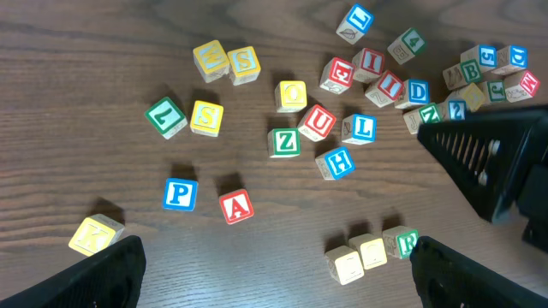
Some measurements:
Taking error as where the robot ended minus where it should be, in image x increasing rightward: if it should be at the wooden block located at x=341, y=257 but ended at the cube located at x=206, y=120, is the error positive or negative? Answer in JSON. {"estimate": "negative"}
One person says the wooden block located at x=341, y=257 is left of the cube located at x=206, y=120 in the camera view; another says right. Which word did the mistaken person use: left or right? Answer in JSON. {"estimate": "left"}
